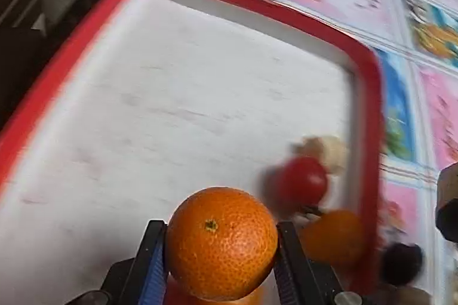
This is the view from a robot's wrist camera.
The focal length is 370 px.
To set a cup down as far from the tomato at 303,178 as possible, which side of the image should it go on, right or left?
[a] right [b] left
[b] left
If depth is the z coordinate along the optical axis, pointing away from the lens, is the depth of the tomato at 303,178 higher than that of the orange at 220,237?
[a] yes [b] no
[a] yes
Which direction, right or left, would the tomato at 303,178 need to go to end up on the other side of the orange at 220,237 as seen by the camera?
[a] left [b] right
[a] left
